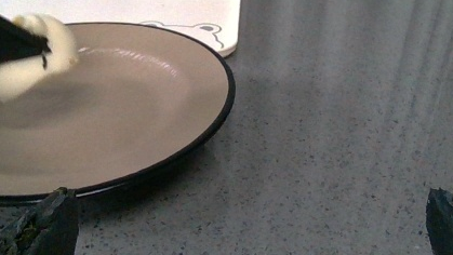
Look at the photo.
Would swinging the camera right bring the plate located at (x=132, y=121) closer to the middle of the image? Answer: No
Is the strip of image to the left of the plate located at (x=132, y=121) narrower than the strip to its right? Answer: Yes
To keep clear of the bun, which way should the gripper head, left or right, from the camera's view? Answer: Right
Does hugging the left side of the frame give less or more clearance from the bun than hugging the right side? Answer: Less
